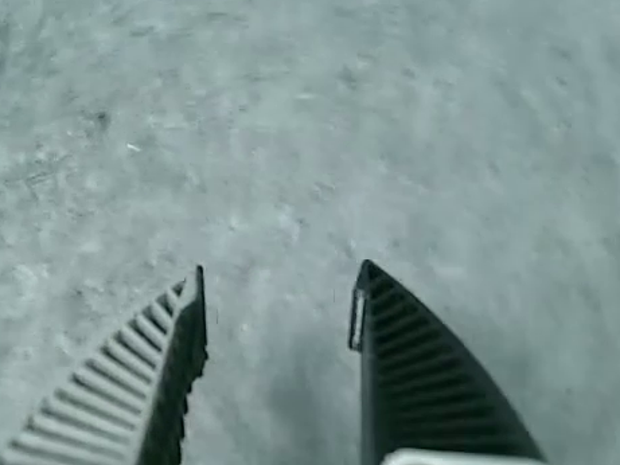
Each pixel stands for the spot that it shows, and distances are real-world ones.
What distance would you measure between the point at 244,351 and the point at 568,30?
149 mm

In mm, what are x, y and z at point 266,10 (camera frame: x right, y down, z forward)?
(-14, -74, 201)

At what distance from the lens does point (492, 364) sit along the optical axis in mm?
183

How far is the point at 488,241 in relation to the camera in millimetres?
190

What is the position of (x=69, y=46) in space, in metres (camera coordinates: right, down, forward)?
(-0.078, -0.060, 0.191)

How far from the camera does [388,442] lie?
3.36 inches

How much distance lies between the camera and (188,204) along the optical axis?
0.606ft

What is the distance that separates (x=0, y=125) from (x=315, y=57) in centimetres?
10.2

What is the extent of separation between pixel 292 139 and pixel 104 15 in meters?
0.075

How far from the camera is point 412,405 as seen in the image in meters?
0.092

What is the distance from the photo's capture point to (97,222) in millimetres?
181

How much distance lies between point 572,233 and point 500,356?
0.045 m

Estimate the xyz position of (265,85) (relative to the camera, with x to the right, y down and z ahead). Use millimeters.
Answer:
(-14, -48, 195)

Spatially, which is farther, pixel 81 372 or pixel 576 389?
pixel 576 389

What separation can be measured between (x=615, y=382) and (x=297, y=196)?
10.8 centimetres

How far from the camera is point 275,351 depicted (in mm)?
178

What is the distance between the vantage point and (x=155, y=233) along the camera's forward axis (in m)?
0.182

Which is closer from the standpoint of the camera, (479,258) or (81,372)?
(81,372)

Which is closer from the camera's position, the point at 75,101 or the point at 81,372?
the point at 81,372

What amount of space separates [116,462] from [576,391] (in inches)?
5.78

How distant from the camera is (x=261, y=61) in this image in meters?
0.196
